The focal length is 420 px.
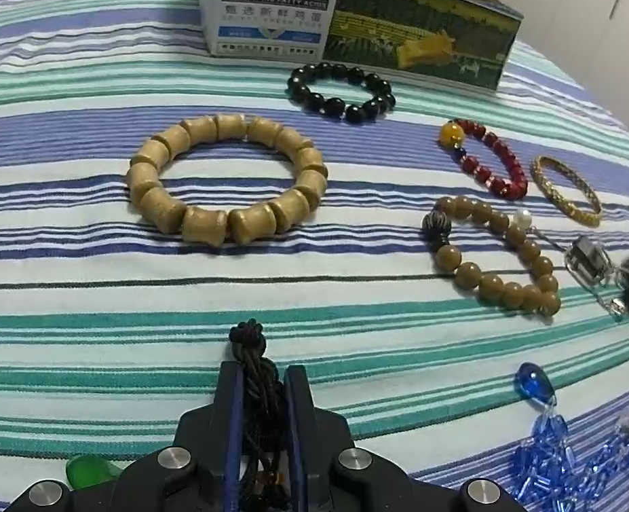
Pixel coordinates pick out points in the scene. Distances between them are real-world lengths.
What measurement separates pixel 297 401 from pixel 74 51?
0.978 ft

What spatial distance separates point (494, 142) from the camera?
271 millimetres

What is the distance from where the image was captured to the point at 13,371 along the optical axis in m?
0.10

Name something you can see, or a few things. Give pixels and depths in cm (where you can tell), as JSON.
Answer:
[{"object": "green pendant", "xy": [89, 469], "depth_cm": 8.9}, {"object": "black cord necklace", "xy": [258, 407]}, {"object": "big wooden bracelet", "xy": [224, 179]}, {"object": "open cardboard box", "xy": [357, 13], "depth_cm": 27.3}, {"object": "black bead bracelet", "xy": [340, 91]}]

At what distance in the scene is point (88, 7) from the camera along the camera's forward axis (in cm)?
32.0

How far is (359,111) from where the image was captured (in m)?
0.24

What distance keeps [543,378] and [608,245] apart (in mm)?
153

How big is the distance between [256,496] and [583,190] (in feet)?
1.03

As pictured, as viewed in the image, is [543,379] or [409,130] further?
[409,130]

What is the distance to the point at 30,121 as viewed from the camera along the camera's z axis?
18.3 cm

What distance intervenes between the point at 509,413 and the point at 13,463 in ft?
0.54

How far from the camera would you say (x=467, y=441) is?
0.412ft

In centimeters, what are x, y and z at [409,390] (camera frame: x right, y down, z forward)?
(3.3, 4.5, 13.4)

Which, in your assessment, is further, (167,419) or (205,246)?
(205,246)

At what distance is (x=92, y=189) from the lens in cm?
16.0

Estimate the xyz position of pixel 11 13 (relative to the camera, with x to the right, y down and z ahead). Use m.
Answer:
(-0.309, -0.267, 0.302)

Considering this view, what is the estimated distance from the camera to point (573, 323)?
177 millimetres

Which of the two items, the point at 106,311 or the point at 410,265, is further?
the point at 410,265
